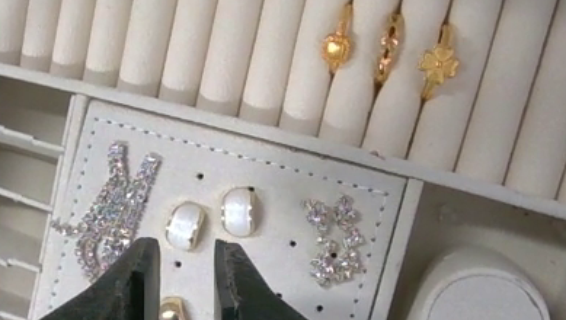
- Range to pixel 444,79? Use cm. Reply in plain English.
- Close to 18 centimetres.
- Range to pixel 154,24? Use cm. Reply in plain English.
- Close to 20 centimetres.
- Range to pixel 435,169? Use cm. Reply in plain English.
- Close to 18 centimetres.
- Range to pixel 562,134? Use cm. Reply in plain English.
- Close to 18 centimetres.
- Range to pixel 367,69? Use cm. Reply in plain English.
- Close to 19 centimetres.
- Range to pixel 66,9? Use cm. Reply in plain English.
- Close to 21 centimetres.
